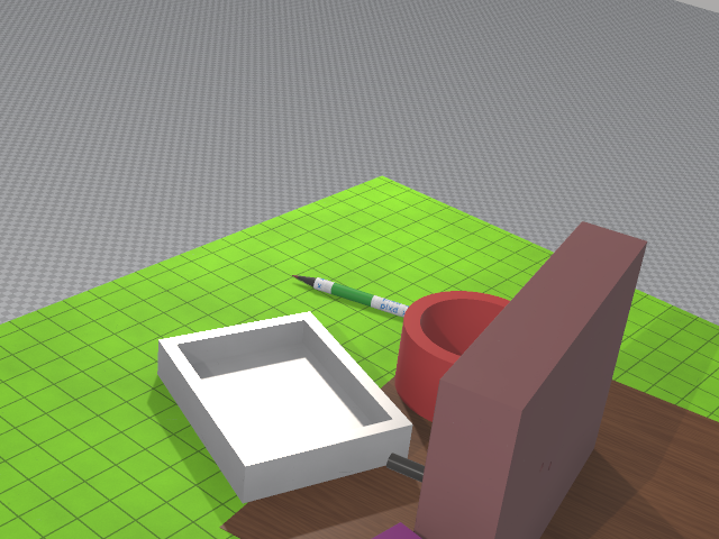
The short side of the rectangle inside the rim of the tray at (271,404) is 9 cm.
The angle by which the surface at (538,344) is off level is 0°.
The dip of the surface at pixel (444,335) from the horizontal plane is 90°.
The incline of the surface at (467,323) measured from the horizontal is 90°.
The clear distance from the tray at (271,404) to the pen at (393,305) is 7 cm.
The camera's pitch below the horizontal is 29°.
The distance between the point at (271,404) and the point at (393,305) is 16 cm.
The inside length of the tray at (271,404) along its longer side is 12 cm.
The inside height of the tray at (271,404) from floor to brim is 2 cm.
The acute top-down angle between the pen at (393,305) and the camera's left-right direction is 24°.
